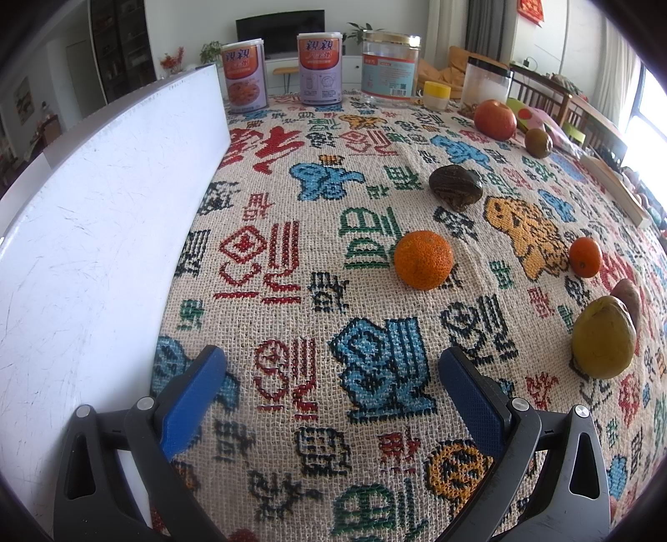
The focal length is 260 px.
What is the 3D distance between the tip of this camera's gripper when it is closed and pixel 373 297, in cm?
3.2

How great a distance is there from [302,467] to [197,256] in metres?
0.135

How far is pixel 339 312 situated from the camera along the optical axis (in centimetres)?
12.8

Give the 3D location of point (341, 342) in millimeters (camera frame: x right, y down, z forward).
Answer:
(5, 31, 118)

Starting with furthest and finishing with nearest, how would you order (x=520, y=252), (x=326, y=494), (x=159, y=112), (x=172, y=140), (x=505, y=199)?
1. (x=505, y=199)
2. (x=520, y=252)
3. (x=172, y=140)
4. (x=159, y=112)
5. (x=326, y=494)

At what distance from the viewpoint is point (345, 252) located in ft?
0.497

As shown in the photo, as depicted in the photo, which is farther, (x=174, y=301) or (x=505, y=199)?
(x=505, y=199)

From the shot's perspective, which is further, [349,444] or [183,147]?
[183,147]

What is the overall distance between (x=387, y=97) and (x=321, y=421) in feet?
1.333

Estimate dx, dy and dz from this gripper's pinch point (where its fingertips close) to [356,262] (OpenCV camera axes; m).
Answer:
(0.015, -0.043, 0.016)

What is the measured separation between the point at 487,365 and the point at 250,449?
11.8cm

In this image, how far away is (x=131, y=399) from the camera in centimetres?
8.2

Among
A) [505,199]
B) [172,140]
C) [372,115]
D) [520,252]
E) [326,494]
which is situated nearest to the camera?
[326,494]

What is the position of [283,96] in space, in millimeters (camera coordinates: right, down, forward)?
(-84, -320, 372)

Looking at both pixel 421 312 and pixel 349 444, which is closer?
pixel 349 444

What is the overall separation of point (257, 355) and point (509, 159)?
35.6 centimetres

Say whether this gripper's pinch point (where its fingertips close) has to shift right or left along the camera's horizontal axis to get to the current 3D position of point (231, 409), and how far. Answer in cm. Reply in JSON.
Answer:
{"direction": "left", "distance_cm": 4.4}

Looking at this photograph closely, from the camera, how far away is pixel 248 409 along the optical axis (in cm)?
9.9

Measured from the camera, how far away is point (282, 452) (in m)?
0.088

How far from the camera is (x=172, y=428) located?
0.059 m

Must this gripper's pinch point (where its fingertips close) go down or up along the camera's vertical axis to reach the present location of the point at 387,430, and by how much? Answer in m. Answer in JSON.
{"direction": "down", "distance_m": 0.030}

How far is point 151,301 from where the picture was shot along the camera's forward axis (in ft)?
0.376

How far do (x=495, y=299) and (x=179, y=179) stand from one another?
216mm

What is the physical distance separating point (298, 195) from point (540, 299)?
18.9 centimetres

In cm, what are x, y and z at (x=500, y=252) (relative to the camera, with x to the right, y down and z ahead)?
(11.8, -1.7, 15.0)

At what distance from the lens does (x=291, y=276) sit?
0.462 feet

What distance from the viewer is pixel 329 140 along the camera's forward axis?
0.798 feet
